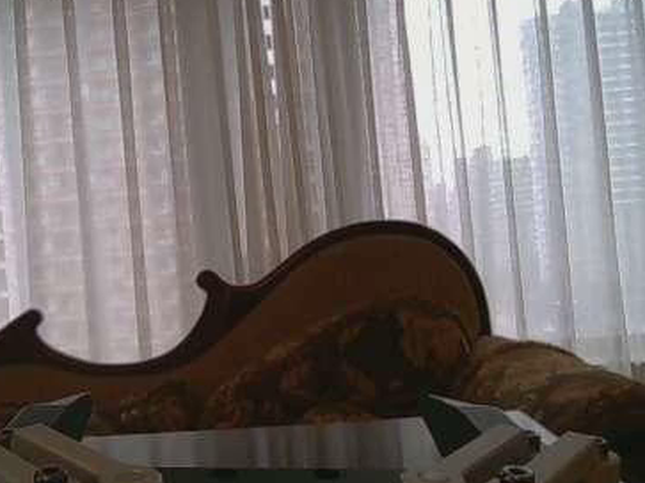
Input: How much distance lies between the spot at pixel (178, 162) and the spot at pixel (11, 313), point to point? Measure in feet.
Output: About 2.9 feet.
Input: How far is the spot at pixel (477, 146) from me, looking through this camera? Measure in feet.
Output: About 9.0 feet.
Input: i need the depth for the spot at pixel (32, 380)
Measure in feet.
Output: About 6.4 feet.
Input: How far from the camera would you say the spot at pixel (621, 89) is? Measure in feet.
Output: About 9.1 feet.
